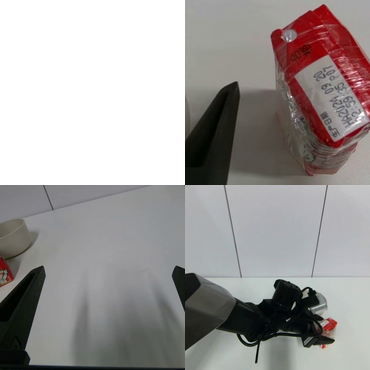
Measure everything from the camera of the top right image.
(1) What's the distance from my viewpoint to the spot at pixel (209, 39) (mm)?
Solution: 198mm.
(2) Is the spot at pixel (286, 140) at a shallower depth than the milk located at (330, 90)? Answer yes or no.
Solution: no
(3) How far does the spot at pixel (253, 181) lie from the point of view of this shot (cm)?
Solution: I'd say 15.0cm.
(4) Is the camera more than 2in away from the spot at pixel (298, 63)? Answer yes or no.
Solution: yes
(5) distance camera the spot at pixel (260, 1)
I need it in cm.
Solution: Looks like 21.1cm.
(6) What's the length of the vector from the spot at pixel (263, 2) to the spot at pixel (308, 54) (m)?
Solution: Around 0.144m.
